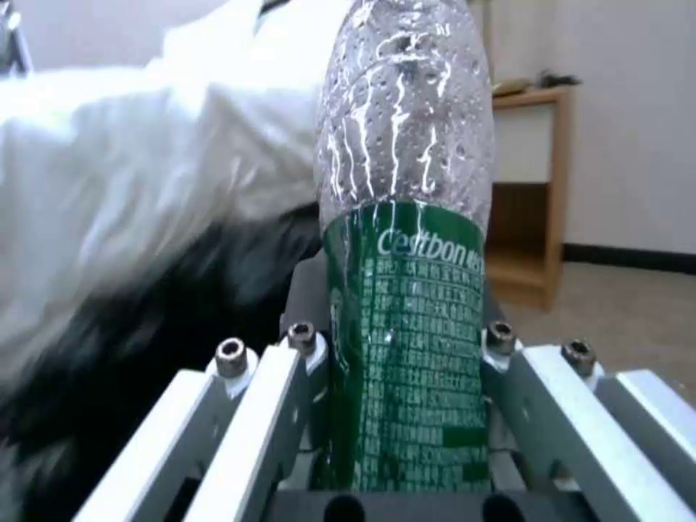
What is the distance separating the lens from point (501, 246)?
1131mm

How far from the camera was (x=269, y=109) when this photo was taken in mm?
645

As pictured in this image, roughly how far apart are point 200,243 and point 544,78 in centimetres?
110.0

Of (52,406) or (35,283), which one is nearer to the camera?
(35,283)

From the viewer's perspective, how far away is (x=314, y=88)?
0.743 metres

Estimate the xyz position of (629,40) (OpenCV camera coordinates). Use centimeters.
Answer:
(79.0, -46.9, 98.2)

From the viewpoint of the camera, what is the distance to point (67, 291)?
415mm

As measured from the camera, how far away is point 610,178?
1.077 metres

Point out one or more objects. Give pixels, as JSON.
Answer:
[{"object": "green label", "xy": [402, 291]}]

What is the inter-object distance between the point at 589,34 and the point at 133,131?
120.4 centimetres

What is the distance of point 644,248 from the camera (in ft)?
3.503

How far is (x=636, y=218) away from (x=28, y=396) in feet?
4.706

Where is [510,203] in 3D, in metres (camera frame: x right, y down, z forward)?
(0.508, -0.139, 1.100)

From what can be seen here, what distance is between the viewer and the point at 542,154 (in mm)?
877

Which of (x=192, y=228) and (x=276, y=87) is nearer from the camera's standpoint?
(x=192, y=228)

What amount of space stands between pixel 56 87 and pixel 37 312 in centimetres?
19.4

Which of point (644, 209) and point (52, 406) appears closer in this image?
point (52, 406)

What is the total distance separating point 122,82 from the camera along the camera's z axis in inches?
17.88
